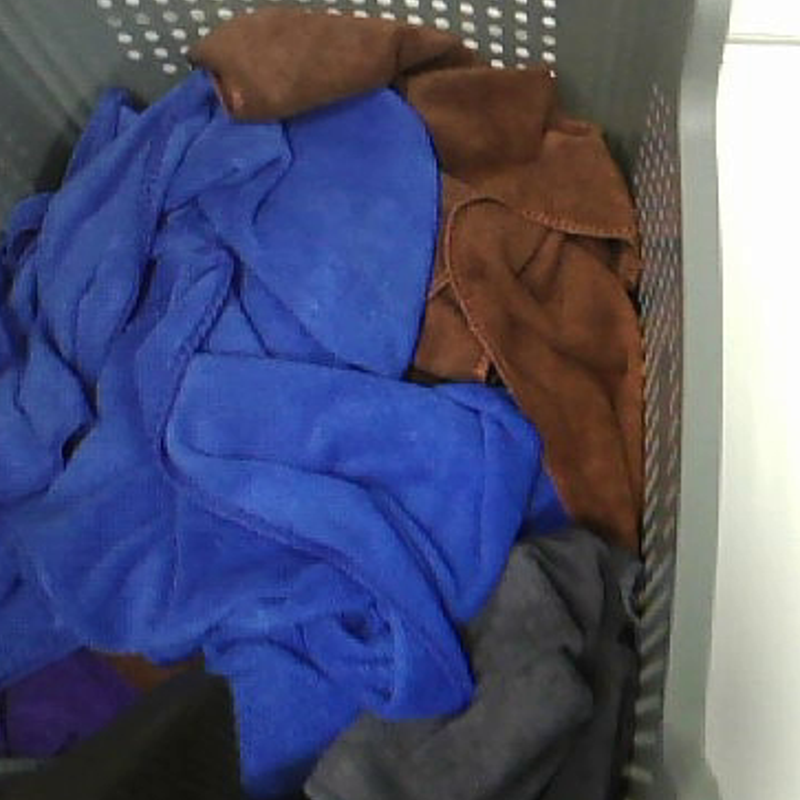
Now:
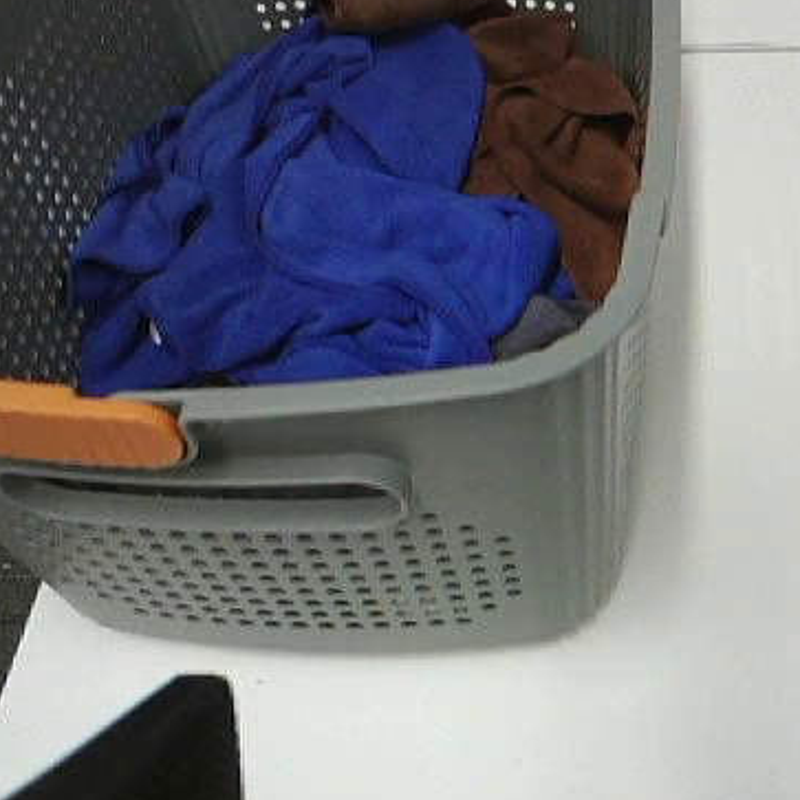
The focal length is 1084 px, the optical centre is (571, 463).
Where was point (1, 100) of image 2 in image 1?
out of view
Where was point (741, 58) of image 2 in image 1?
[758, 60]
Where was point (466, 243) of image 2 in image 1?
[428, 468]
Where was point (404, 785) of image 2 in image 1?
out of view
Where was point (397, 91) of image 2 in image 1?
[326, 218]
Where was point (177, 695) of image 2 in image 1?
on the gripper
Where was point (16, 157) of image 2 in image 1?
out of view
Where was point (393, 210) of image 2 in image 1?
[334, 419]
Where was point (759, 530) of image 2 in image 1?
[761, 783]
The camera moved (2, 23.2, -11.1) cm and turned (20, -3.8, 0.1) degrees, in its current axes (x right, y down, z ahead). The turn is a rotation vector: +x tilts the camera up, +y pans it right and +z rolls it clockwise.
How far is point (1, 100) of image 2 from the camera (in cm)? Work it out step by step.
Same point in image 1: out of view, so can't triangulate
Estimated depth ≈ 43.1 cm
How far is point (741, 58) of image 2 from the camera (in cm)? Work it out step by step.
Same point in image 1: (758, 60)
Lens distortion: small
Without the rotation = (758, 60) rotated by (-20, 3.8, -0.1) degrees = (819, 453)
Shift in y = 453 − 58 = 395 px
Pixels from centre = 453 − 463 = -10 px
Depth = (focal length × move down − pixels from centre × move ahead) / shift = (1084 × 23.2 − (-10) × (-11.1)) / 395 = (25148.8 − 111) / 395 = 25037.8 / 395 = 63.4 cm
